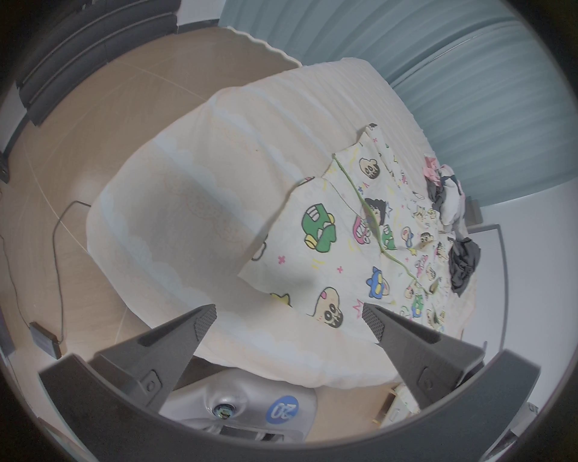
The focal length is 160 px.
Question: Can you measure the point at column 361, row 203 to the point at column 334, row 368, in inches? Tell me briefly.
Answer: It's about 9.0 in.

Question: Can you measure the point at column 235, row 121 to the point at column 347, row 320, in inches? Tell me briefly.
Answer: It's about 10.4 in.

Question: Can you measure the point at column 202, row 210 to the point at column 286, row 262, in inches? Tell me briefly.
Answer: It's about 3.4 in.

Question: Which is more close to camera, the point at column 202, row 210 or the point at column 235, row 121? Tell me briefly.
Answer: The point at column 202, row 210 is closest.

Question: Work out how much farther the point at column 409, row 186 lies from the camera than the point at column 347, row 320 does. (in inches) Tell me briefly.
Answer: 6.4 in farther.

